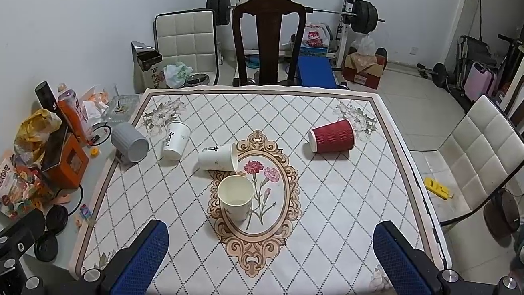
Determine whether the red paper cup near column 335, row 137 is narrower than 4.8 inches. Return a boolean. True
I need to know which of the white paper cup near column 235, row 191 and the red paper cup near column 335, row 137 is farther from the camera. Of the white paper cup near column 235, row 191 and the red paper cup near column 335, row 137, the camera is farther from the red paper cup.
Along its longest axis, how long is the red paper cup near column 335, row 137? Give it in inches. Measured along its longest side, the red paper cup near column 335, row 137 is about 4.8 inches.
